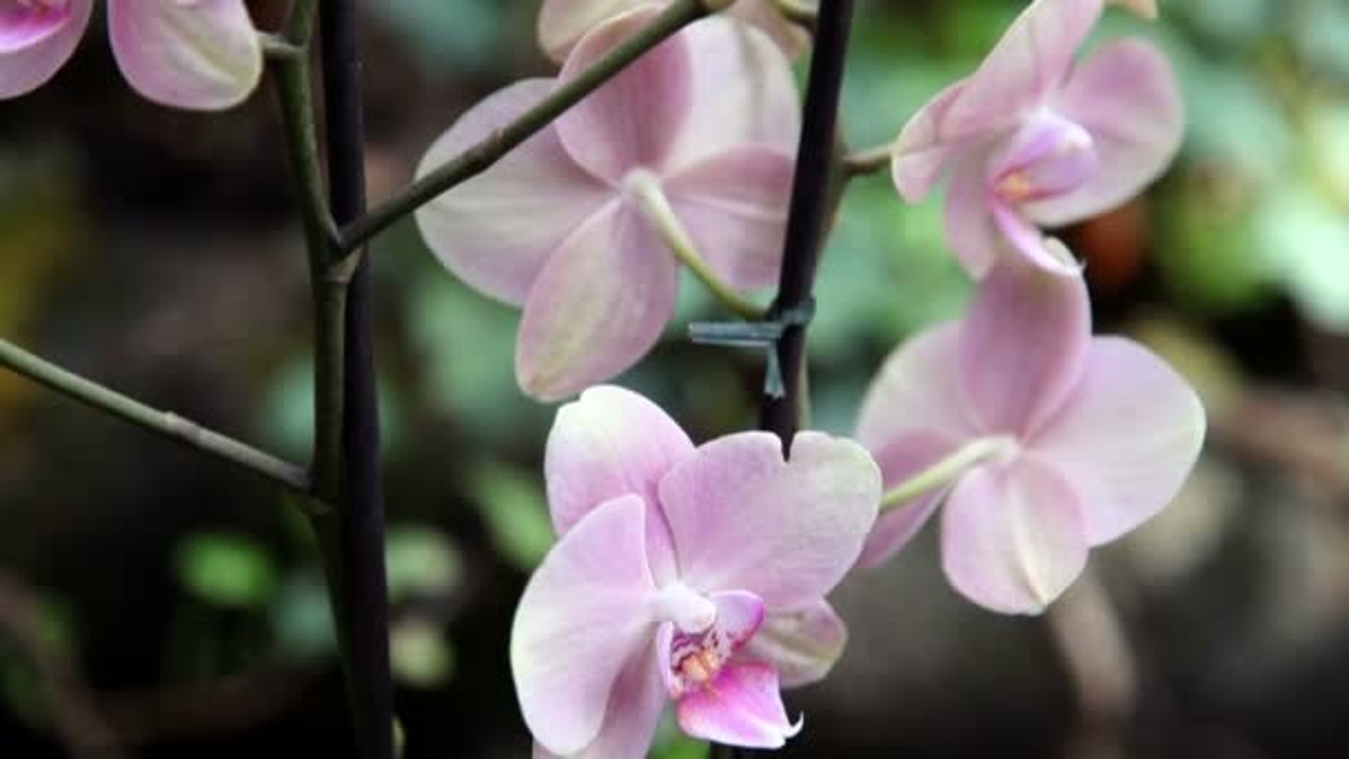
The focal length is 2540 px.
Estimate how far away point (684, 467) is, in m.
0.50
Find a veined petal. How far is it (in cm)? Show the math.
Position in the image: (771, 515)
Edges: (671, 527), (877, 502)
Apparent span = √((877 - 671)² + (527 - 502)²) = 208 px
Actual span ≈ 4.2 cm
Depth = focal length · actual span / apparent span = 2540 · 4.2 / 208 = 51.3 cm
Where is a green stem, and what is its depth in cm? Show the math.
Position in the image: (686, 247)
Edges: (631, 178), (751, 320)
Apparent span = √((751 - 631)² + (320 - 178)²) = 186 px
Actual span ≈ 4.1 cm
Depth = focal length · actual span / apparent span = 2540 · 4.1 / 186 = 56.0 cm
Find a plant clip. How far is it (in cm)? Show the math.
Position in the image: (757, 338)
Edges: (688, 338), (808, 322)
Apparent span = √((808 - 688)² + (338 - 322)²) = 121 px
Actual span ≈ 2.5 cm
Depth = focal length · actual span / apparent span = 2540 · 2.5 / 121 = 52.5 cm
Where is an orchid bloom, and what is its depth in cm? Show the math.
Position in the image: (609, 187)
Edges: (498, 298), (782, 58)
Apparent span = √((782 - 498)² + (298 - 58)²) = 372 px
Actual span ≈ 8.3 cm
Depth = focal length · actual span / apparent span = 2540 · 8.3 / 372 = 56.7 cm
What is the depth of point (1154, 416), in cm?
57.0
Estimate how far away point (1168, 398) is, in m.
0.57
